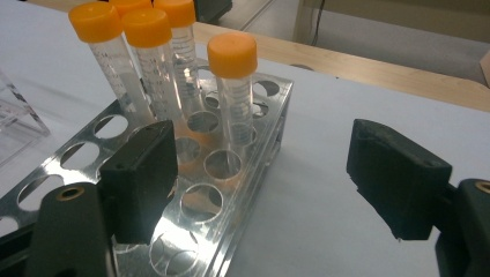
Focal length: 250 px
Could you tell me the width of the orange cap seen at column 231, row 46? Report lengths in mm. Leave out the unit.
19
So how far away from us is the orange cap seen at column 231, row 46 in this picture? Report lengths in mm. Leave out the unit.
101
